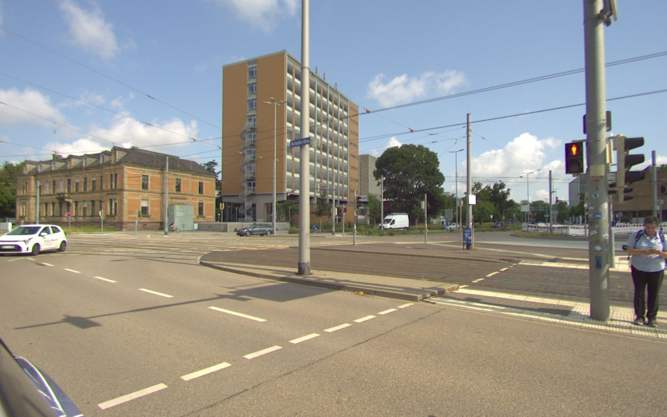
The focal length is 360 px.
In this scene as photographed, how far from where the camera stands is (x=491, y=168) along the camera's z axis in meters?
19.9

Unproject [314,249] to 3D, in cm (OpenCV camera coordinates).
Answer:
(-109, 230, 2076)

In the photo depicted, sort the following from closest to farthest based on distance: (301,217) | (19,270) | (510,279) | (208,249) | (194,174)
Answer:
(510,279) < (19,270) < (208,249) < (194,174) < (301,217)

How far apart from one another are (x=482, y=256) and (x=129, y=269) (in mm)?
14016

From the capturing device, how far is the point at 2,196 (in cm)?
7493

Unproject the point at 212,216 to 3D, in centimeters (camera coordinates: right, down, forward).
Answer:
(-2475, 152, 7234)

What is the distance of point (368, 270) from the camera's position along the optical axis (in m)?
12.0

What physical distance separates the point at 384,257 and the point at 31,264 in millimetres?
13924

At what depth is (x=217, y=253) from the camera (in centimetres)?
1815

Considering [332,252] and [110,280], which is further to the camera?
[332,252]

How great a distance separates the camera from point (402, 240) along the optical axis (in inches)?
1145

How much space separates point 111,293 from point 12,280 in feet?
13.3

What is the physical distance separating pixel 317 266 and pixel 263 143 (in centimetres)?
6978

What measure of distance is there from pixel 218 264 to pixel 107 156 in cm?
5864

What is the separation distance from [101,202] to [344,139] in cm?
6513

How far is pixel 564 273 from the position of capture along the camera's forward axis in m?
11.7

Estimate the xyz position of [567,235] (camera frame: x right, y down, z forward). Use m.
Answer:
(23.85, 2.74, 36.64)

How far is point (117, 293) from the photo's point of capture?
7648mm

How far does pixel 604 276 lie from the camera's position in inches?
429

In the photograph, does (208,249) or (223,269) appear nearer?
(223,269)

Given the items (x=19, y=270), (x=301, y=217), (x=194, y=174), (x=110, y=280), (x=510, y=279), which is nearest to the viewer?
(x=110, y=280)

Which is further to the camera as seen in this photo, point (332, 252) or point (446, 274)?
point (332, 252)

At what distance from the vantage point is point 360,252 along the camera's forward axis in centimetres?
1884
